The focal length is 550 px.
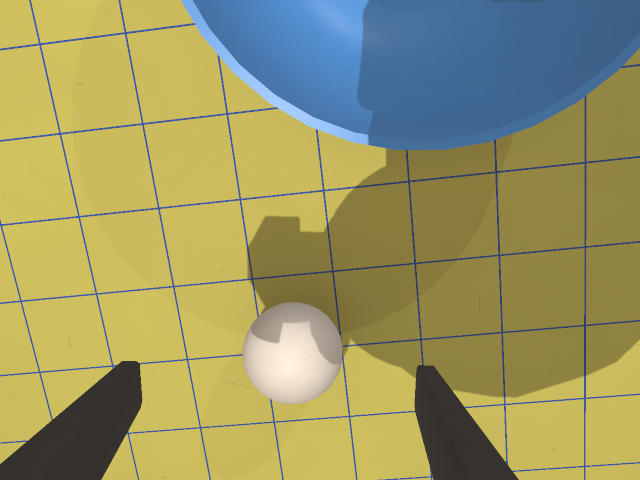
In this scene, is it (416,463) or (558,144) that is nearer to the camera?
(558,144)

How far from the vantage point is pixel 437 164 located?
0.716 feet

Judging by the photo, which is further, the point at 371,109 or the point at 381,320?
the point at 381,320

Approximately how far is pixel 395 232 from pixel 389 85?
0.203 ft

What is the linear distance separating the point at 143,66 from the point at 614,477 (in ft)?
0.89

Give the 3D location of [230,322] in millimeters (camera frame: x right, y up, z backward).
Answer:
(-39, -36, -239)

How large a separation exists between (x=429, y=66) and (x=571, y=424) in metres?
0.17

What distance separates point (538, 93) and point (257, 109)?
0.340 ft

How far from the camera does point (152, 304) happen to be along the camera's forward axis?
0.783 feet

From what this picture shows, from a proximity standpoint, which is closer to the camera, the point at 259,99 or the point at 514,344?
the point at 259,99

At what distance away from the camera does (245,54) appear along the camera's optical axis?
0.17 metres

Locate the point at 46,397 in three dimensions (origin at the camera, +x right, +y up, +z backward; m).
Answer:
(-0.126, -0.073, -0.253)

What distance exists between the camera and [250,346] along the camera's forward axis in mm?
208

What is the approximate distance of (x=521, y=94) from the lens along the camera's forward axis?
0.568 ft

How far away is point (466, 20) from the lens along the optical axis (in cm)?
19.9

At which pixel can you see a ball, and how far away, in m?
(292, 353), 0.200 m

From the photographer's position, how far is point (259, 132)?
218 millimetres

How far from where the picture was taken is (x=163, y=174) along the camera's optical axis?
224 mm
